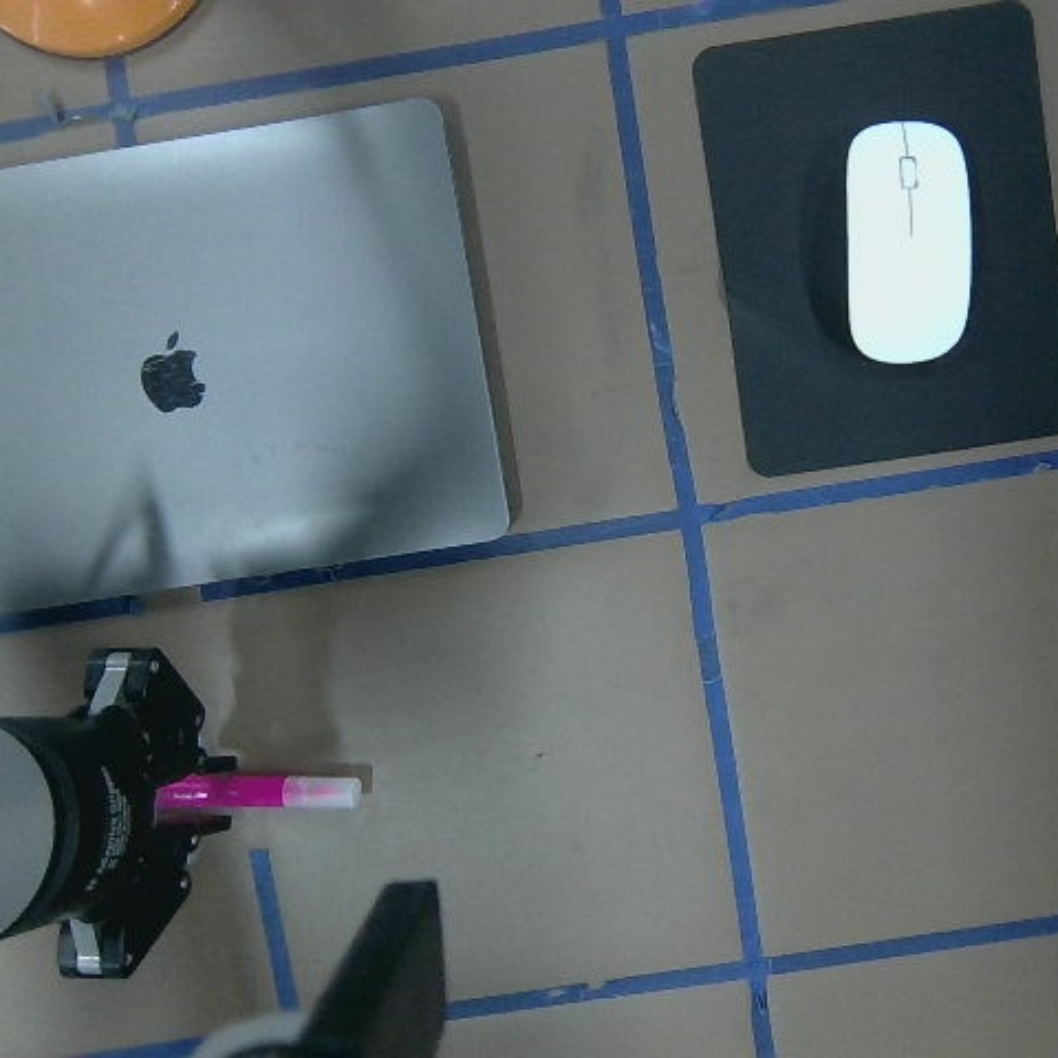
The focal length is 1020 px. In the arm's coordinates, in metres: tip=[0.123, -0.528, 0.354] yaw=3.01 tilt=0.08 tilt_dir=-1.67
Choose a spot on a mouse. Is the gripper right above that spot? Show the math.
Mouse: at (909, 175)
Spot straight below the gripper: (702, 628)
Error right in the image ≈ 0.097 m
Error up in the image ≈ 0.212 m
Image right, in the arm's axes = (cos(yaw), sin(yaw)) = (cos(3.01), sin(3.01)) = (-0.991, 0.131)
Image up, in the arm's axes = (-sin(yaw), cos(yaw)) = (-0.131, -0.991)
Move = error right × image right + error up × image up = 0.097 × (-0.991, 0.131) + 0.212 × (-0.131, -0.991) = (-0.124, -0.197) m
New position = tip + move = (0.123, -0.528) + (-0.124, -0.197) = (-0.001, -0.725) m
Distance to move = √((-0.124)² + (-0.197)²) = 0.233 m
Lined up (within 0.02 m)? 0.233 ≥ 0.02, so no
